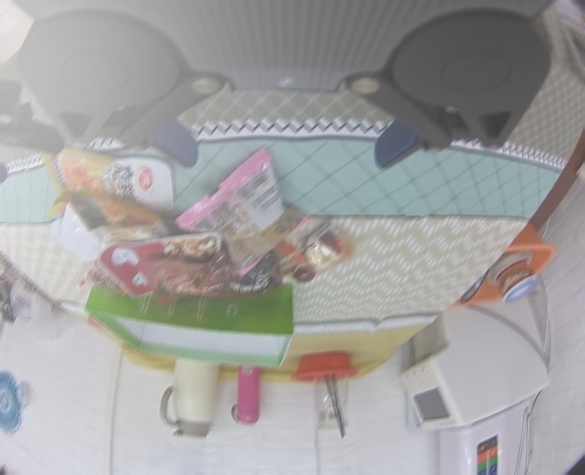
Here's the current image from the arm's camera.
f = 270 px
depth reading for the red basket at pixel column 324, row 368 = 61 cm
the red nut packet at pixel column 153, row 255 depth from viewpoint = 22 cm
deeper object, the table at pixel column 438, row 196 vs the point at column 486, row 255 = the point at column 486, row 255
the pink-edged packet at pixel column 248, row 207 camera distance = 19 cm
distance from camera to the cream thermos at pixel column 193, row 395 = 61 cm
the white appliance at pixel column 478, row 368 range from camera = 51 cm
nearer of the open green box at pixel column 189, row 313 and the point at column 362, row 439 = the open green box at pixel column 189, row 313
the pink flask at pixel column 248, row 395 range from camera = 65 cm
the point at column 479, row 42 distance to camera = 3 cm
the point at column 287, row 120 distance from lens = 17 cm
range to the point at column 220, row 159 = 19 cm
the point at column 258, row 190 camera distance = 19 cm
